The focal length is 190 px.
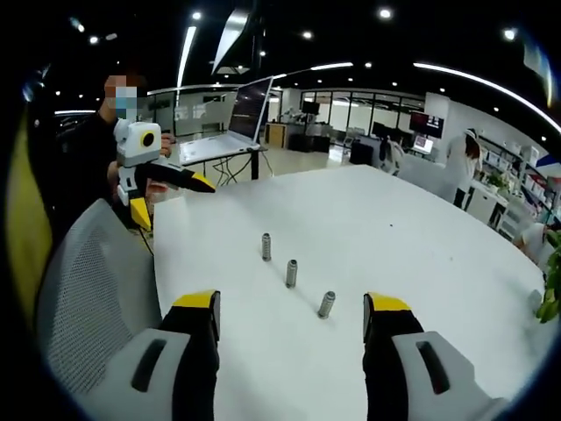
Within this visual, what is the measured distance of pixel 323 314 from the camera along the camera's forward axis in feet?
0.792

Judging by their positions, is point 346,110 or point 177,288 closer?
point 177,288

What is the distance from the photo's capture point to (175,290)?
0.847 feet

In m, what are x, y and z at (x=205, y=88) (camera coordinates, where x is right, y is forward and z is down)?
(-2.564, 4.381, -3.919)

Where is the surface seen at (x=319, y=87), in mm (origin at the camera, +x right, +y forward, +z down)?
(1056, 5130, -4264)

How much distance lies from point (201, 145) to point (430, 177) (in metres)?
1.306

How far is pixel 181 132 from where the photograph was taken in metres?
4.670

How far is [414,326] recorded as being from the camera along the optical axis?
0.190 ft

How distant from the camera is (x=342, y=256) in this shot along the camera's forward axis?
0.368 m

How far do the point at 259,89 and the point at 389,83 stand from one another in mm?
5892

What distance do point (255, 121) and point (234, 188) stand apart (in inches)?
9.68

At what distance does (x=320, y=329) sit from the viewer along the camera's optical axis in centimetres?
22.8

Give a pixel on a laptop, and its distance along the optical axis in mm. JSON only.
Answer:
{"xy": [232, 115], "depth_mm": 746}

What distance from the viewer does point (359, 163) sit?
14.095 ft

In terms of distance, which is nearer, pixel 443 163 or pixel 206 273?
pixel 206 273

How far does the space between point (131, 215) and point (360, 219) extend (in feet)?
1.720

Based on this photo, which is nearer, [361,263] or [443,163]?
[361,263]

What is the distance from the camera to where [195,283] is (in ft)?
0.918
